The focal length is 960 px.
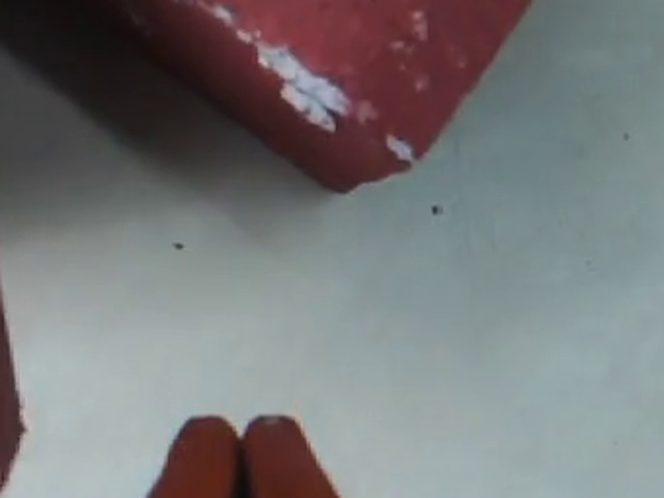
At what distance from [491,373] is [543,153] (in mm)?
48

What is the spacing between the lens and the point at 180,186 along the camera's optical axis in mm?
191

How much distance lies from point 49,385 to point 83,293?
1.9 centimetres

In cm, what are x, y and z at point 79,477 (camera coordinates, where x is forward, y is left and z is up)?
(18.2, 4.9, -4.4)

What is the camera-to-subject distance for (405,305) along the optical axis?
0.200m

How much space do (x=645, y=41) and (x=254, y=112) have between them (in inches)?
3.75

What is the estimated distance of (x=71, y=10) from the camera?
0.189m

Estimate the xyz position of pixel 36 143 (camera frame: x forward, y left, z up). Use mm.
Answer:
(186, 59, 21)

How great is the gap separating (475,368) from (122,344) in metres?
0.072

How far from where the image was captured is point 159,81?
19.2cm

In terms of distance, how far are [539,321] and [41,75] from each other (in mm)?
114

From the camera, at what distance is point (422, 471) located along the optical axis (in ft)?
0.649

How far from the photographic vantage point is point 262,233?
0.194m

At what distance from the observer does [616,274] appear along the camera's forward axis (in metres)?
0.211

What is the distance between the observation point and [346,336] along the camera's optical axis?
0.196 m

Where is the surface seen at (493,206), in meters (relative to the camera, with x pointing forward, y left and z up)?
(0.206, -0.033, 0.009)

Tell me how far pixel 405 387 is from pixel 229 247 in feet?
0.150

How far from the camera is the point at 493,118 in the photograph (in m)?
0.208

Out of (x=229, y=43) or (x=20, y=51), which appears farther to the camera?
(x=20, y=51)

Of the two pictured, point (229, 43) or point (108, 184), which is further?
point (108, 184)
